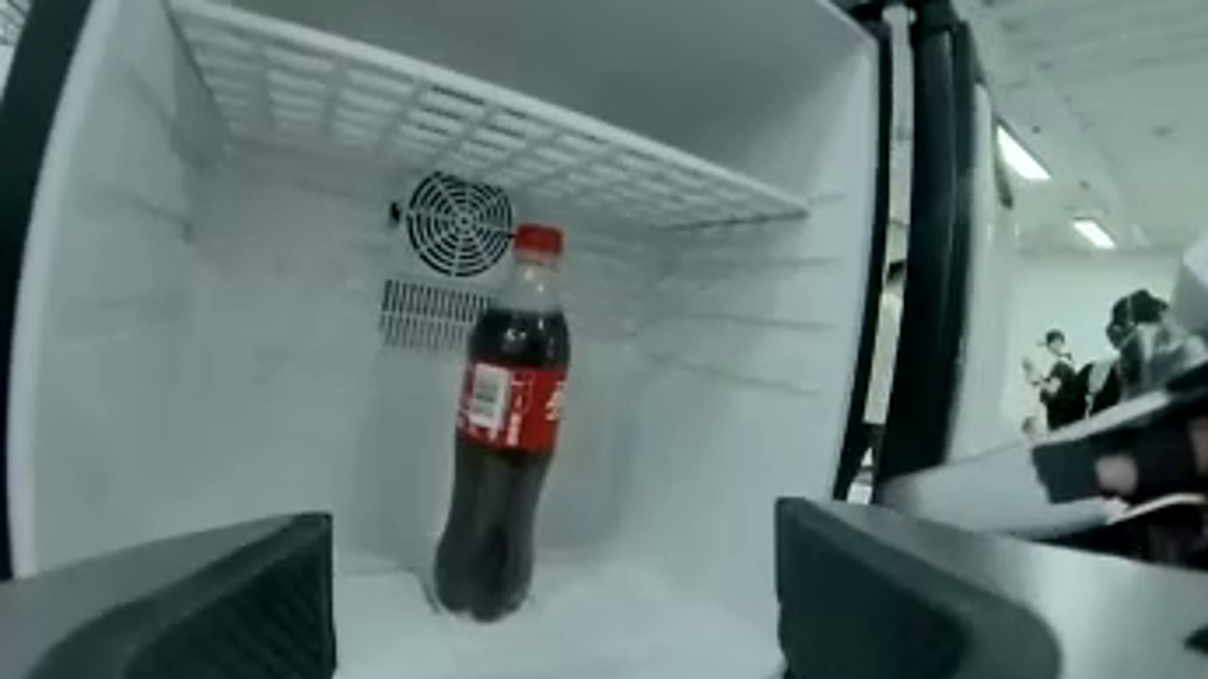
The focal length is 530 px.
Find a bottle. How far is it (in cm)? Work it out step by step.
Position in the image: (516, 351)
Opposite edges: (460, 415), (553, 431)
Size in pixels = sqrt((553 - 460)**2 + (431 - 415)**2) = 94 px
Actual size ~ 5.5 cm
Distance = focal length * actual size / size in pixels = 530 * 5.5 / 94 = 31.0 cm
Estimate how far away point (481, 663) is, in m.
0.286
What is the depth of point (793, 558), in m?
0.077
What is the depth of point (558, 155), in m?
0.297
